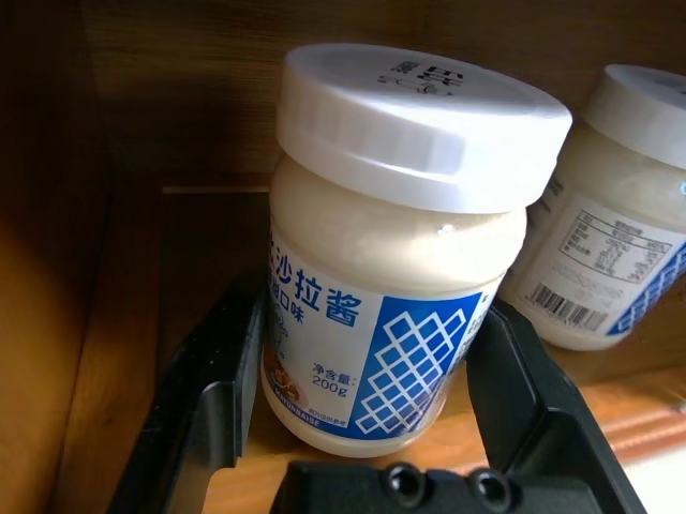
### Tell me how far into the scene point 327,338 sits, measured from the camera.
The distance from the camera to point 327,338 is 81 millimeters.

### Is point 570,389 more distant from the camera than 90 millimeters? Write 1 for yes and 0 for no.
0

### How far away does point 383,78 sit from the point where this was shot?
The range from the camera to point 383,78 is 69 millimeters.

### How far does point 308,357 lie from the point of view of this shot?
In this image, the depth of point 308,357 is roughly 87 millimeters.

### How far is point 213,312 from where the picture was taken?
The z-distance from the camera to point 213,312 is 84 millimeters.

